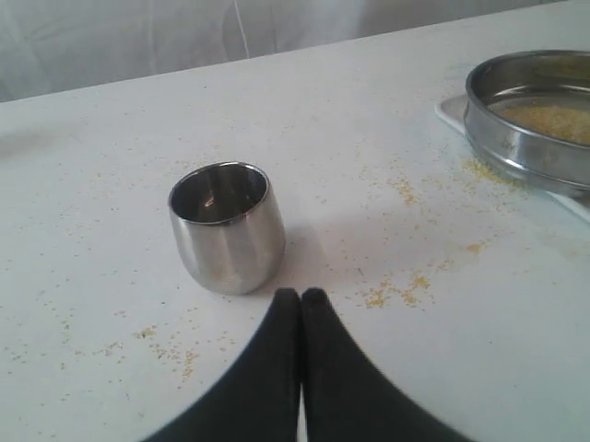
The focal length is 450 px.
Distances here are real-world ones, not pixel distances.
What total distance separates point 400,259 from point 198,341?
5.97 inches

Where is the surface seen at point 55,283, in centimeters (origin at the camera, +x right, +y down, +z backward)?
(-18.2, 6.3, -35.1)

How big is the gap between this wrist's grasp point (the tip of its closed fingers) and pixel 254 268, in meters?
0.178

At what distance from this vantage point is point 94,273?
0.354 meters

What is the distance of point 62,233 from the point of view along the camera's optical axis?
398mm

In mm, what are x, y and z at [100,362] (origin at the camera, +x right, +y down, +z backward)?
(-122, 103, -291)

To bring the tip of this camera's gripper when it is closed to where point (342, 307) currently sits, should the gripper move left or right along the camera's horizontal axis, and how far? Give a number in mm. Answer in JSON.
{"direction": "right", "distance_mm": 31}

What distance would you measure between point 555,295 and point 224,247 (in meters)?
0.212

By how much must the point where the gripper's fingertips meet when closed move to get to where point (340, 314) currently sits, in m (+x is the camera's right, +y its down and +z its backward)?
(0.029, 0.043, -0.178)

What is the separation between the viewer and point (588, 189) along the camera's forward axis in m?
0.332

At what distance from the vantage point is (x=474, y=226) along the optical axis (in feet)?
1.147

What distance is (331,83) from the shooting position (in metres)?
0.589

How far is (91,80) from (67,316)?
54.0 centimetres

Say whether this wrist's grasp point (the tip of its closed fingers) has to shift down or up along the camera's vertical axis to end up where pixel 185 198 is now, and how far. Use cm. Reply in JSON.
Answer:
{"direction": "up", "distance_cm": 3.4}

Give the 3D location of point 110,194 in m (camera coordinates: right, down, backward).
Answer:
(-0.175, -0.006, -0.436)

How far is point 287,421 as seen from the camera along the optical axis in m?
0.065

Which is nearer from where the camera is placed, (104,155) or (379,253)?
(379,253)

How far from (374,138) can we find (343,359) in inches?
15.88

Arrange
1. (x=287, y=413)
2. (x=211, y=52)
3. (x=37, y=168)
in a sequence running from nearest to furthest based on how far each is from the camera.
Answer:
(x=287, y=413) < (x=37, y=168) < (x=211, y=52)

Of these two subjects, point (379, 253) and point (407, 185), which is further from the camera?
point (407, 185)

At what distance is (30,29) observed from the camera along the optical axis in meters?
0.696

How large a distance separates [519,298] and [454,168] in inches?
5.87

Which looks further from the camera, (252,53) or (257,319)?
(252,53)

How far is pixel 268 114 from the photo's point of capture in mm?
537

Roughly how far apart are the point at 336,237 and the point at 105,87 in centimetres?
47.7

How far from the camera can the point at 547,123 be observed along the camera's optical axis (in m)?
0.440

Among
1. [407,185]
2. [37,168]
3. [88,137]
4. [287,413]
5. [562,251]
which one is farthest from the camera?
[88,137]
